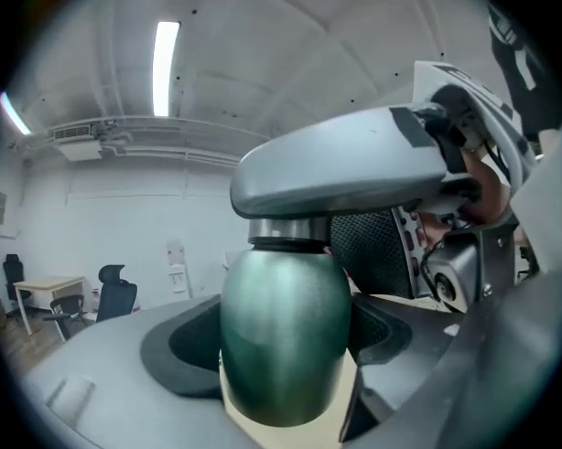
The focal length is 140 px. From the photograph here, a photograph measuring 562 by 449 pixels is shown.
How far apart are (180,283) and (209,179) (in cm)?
199.2

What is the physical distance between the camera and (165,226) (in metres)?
1.978

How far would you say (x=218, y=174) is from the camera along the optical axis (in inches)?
105.96

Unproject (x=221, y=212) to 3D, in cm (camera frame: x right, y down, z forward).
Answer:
(-118.1, -24.0, 264.5)

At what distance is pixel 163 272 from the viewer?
1838mm

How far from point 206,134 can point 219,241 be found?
90.32 inches

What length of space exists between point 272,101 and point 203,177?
2.020m

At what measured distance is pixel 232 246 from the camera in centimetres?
268.3

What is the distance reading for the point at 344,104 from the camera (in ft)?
7.322

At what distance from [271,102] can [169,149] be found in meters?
2.029

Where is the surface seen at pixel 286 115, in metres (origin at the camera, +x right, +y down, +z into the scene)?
(0.098, -2.377, 2.559)

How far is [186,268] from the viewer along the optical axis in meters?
2.091

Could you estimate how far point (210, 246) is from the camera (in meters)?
2.410

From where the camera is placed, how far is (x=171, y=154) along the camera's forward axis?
1.817 meters

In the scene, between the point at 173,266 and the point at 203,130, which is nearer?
the point at 173,266

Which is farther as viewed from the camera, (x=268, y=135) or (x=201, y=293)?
(x=268, y=135)
